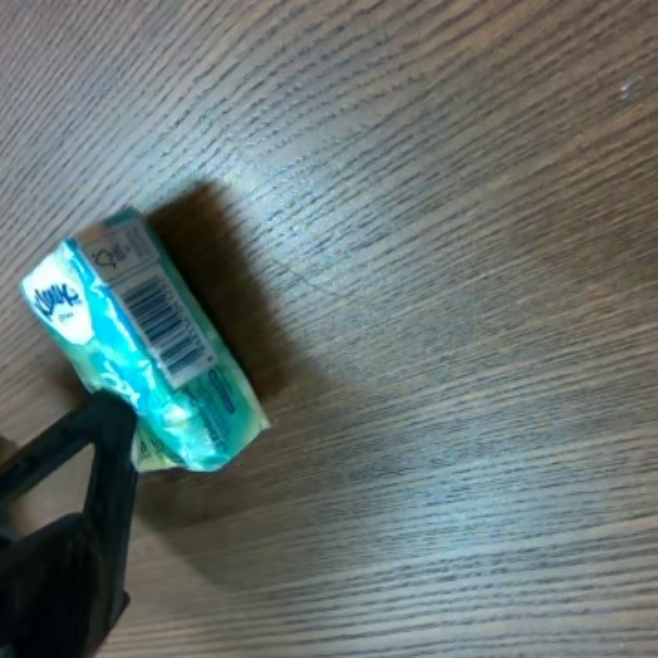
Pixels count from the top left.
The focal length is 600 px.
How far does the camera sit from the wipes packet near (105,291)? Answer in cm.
14.9 centimetres
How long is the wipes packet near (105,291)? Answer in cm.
7.1 centimetres
